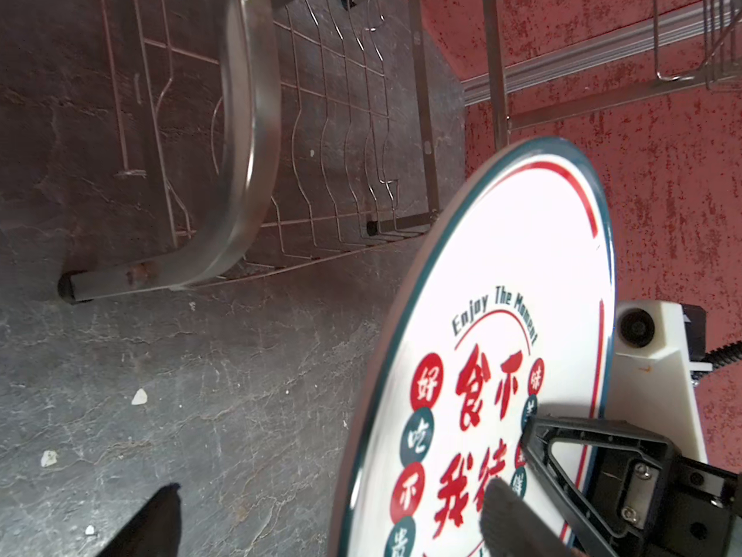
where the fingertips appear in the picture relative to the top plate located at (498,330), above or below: below
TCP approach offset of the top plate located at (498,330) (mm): 63
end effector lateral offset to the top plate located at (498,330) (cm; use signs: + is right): +6.3
